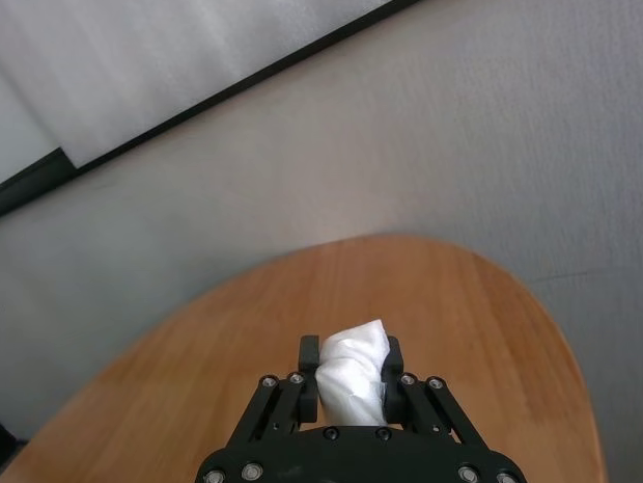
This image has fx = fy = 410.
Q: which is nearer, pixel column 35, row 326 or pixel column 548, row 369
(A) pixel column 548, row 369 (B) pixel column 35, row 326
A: A
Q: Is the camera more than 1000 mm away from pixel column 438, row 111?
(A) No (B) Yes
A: A
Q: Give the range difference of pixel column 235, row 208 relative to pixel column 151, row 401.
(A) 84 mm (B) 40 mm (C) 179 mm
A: C
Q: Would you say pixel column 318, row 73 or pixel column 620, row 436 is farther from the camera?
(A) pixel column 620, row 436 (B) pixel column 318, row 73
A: A
